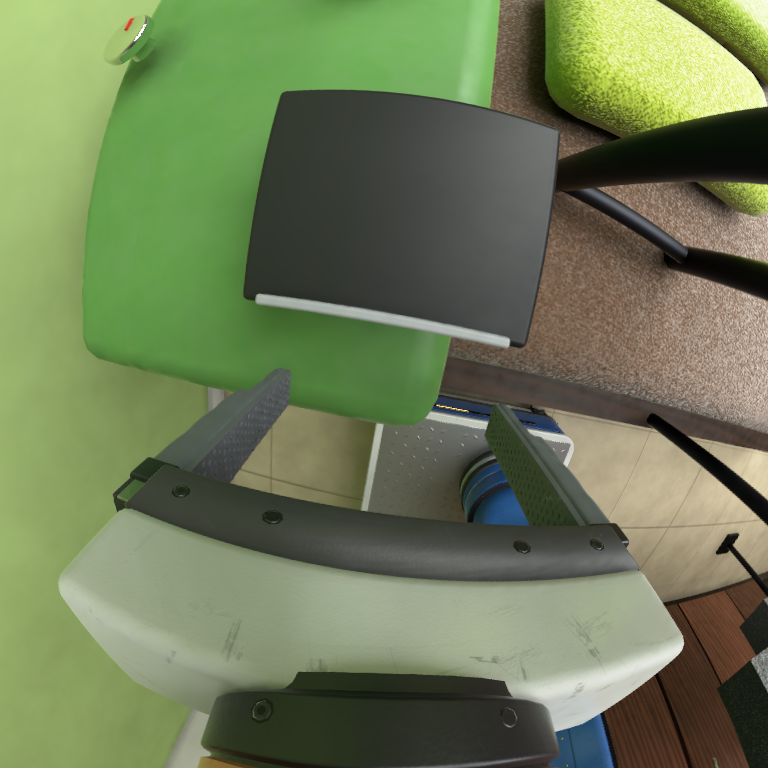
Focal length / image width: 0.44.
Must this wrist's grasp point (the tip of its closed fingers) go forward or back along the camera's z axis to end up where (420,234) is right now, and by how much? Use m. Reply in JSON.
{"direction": "back", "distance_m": 0.054}

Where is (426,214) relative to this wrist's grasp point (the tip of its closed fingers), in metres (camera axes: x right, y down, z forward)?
(0.017, -0.097, -0.057)

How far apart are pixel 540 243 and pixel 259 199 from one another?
0.495ft

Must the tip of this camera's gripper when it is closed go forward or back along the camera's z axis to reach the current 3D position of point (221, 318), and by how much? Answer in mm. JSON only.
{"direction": "forward", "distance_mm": 31}

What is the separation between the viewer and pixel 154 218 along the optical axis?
21.7cm

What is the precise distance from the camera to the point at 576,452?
107.1 centimetres

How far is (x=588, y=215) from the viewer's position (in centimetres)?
37.8

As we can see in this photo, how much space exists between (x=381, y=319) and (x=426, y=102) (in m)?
0.123

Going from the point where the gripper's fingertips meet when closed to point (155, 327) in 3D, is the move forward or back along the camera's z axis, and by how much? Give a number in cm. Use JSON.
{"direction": "forward", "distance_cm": 3.9}

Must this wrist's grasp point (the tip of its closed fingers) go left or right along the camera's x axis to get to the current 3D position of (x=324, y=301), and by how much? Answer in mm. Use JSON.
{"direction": "left", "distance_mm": 35}

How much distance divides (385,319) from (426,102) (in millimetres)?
122

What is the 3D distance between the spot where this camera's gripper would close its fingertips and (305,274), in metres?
0.094

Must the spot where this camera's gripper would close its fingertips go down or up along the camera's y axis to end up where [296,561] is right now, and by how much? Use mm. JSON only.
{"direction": "down", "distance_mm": 22}

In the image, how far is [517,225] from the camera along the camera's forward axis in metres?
0.147

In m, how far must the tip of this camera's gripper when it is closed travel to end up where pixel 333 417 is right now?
0.929

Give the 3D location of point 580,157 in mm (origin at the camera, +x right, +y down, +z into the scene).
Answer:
(198, -228, 241)

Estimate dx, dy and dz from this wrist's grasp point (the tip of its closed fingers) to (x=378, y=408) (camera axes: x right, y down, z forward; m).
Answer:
(-0.008, 0.006, 0.042)

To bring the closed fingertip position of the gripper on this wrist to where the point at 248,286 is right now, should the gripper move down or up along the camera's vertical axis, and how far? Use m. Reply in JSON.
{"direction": "up", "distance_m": 0.067}

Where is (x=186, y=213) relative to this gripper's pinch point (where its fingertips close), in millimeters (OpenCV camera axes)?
(-165, -152, 7)

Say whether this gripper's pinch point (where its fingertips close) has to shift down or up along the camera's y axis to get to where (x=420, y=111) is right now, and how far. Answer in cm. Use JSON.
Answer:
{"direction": "up", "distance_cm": 15.4}
